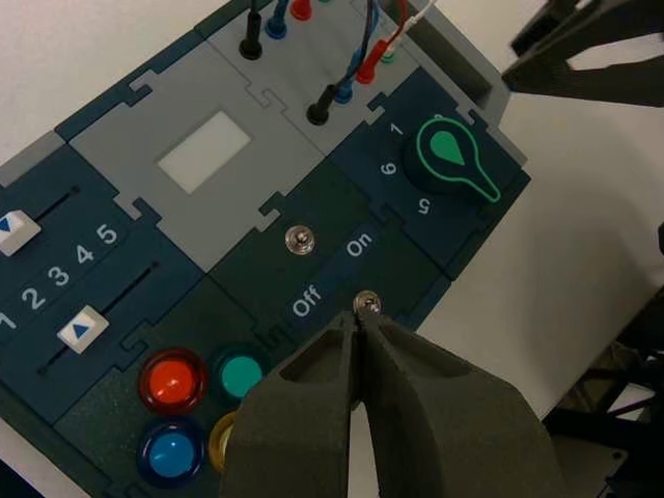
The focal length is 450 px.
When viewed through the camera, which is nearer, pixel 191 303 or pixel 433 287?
pixel 191 303

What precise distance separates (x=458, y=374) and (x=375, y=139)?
215 millimetres

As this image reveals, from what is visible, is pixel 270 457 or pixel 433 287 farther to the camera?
pixel 433 287

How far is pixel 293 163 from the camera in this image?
0.265m

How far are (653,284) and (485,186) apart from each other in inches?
11.27

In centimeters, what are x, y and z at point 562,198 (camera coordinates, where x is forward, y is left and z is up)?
(42.9, -21.9, 4.8)

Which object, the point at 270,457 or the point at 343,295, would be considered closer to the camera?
the point at 270,457

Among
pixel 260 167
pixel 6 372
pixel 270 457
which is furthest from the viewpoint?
pixel 260 167

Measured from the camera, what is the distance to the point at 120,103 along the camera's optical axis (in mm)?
243

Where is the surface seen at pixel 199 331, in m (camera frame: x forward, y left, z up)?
(0.232, 0.069, -0.043)

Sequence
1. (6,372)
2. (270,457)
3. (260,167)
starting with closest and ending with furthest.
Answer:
(270,457), (6,372), (260,167)

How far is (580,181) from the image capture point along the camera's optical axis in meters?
0.439

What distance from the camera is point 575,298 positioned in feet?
1.347

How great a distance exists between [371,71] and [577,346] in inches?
11.90

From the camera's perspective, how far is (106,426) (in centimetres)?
21.1

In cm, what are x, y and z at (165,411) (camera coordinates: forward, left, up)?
(21.5, 8.0, -7.8)

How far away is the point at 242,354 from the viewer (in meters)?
0.231

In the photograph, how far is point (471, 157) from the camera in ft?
0.904

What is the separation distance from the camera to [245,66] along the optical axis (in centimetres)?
26.8

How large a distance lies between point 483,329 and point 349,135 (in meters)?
0.205

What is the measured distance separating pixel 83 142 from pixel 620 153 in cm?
48.6

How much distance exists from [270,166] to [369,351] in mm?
167

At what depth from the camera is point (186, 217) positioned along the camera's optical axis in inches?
9.51
